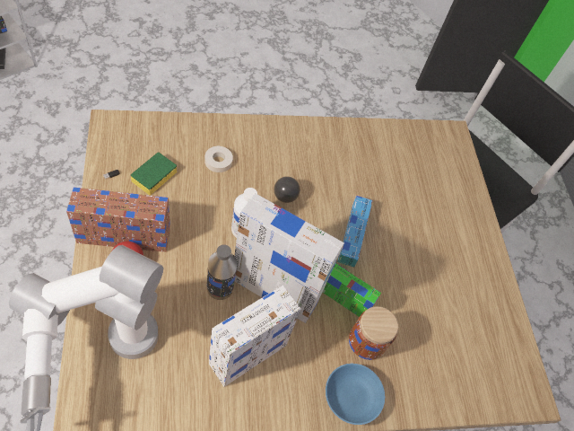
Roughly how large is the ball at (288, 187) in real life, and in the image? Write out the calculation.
Real size ≈ 6.4 cm
Edges: (277, 199), (296, 180)
Apparent size = √((296 - 277)² + (199 - 180)²) = 27 px
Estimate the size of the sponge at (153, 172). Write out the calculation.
Real size ≈ 10.2 cm
Edges: (138, 186), (169, 160)
Apparent size = √((169 - 138)² + (186 - 160)²) = 40 px
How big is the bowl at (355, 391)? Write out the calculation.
Real size ≈ 12.3 cm
Edges: (355, 364), (355, 424)
Apparent size = 424 - 364 = 60 px
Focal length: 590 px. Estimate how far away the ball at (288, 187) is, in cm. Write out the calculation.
Depth = focal length × real size / apparent size = 590 × 6.4 / 27 = 139.9 cm
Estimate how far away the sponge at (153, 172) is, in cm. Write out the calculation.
Depth = focal length × real size / apparent size = 590 × 10.2 / 40 = 150.4 cm
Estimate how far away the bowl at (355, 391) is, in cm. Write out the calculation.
Depth = focal length × real size / apparent size = 590 × 12.3 / 60 = 121.0 cm
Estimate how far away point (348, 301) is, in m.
1.337
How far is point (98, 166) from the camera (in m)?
1.478
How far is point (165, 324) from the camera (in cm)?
128.5
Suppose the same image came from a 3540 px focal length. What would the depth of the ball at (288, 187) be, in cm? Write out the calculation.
Depth = focal length × real size / apparent size = 3540 × 6.4 / 27 = 839.1 cm
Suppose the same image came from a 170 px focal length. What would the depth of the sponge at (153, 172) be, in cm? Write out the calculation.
Depth = focal length × real size / apparent size = 170 × 10.2 / 40 = 43.3 cm
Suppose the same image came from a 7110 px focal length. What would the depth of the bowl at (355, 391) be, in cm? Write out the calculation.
Depth = focal length × real size / apparent size = 7110 × 12.3 / 60 = 1457.5 cm
